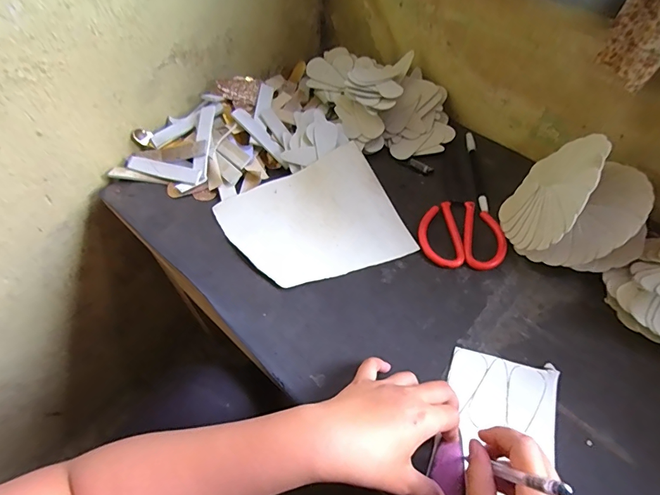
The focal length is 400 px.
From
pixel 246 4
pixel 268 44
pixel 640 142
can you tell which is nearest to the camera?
pixel 640 142

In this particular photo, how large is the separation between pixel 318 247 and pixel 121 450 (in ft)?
0.858

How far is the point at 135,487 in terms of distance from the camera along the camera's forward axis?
27.8cm

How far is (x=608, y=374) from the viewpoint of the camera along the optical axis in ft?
1.255

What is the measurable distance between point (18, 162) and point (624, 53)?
2.183 feet

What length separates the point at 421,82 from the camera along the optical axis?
568mm

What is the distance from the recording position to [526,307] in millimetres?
425

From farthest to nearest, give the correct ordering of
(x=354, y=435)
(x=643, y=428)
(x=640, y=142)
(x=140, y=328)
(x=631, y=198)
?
(x=140, y=328) → (x=640, y=142) → (x=631, y=198) → (x=643, y=428) → (x=354, y=435)

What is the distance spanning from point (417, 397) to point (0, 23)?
1.642 feet

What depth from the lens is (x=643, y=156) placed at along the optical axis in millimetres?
457

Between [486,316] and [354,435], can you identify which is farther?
[486,316]

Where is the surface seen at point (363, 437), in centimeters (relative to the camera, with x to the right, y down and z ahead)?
(2.4, 13.3, 27.9)

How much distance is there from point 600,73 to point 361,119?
0.276m

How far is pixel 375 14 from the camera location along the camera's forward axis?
23.05 inches

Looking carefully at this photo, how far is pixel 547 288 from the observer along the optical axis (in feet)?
1.438

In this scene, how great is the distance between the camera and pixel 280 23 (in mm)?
599

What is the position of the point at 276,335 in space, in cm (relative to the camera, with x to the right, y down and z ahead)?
(-5.2, 8.6, 38.9)

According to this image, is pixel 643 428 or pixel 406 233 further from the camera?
pixel 406 233

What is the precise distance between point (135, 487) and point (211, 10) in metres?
0.529

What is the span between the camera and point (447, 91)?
0.577m

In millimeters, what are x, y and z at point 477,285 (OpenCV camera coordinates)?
(165, 43, 442)

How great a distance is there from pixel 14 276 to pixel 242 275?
0.337 meters

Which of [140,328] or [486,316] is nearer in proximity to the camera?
[486,316]
